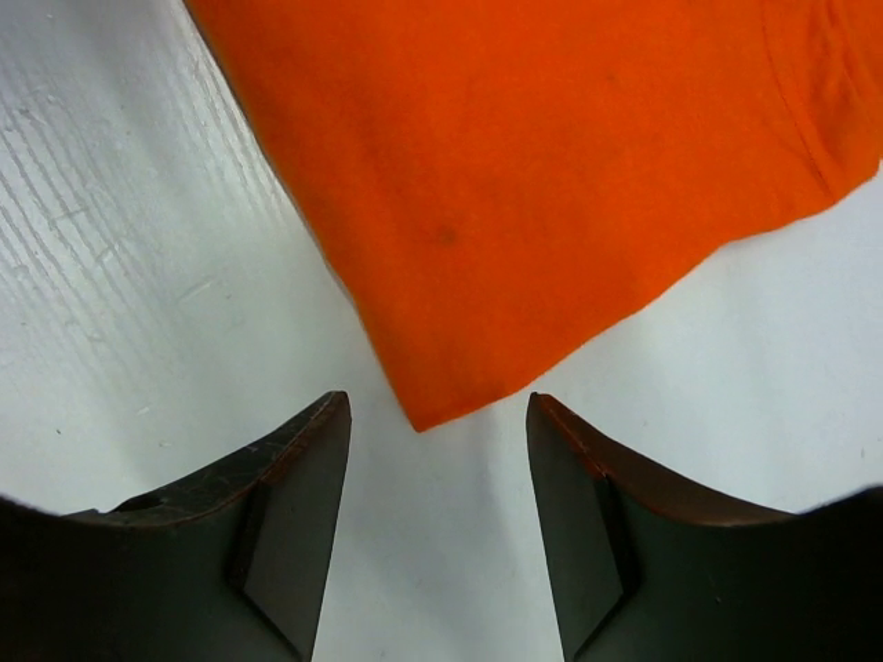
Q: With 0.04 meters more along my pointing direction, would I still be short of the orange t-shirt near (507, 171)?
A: yes
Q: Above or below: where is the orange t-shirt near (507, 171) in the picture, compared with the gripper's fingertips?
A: The orange t-shirt near (507, 171) appears above the gripper's fingertips in the picture.
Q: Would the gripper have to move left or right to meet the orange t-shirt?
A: Right, no doubt.
